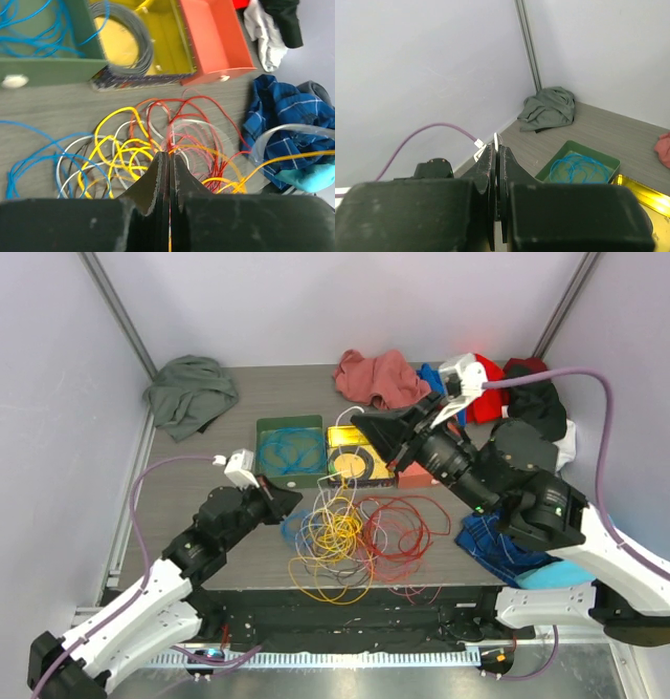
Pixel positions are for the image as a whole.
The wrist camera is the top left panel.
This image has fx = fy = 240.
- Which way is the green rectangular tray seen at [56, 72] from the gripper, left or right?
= left
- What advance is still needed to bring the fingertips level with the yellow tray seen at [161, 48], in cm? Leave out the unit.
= 30.6
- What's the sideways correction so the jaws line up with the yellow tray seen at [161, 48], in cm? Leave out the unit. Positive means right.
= -1.6
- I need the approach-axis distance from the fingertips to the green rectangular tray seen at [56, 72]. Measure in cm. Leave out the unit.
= 13.2
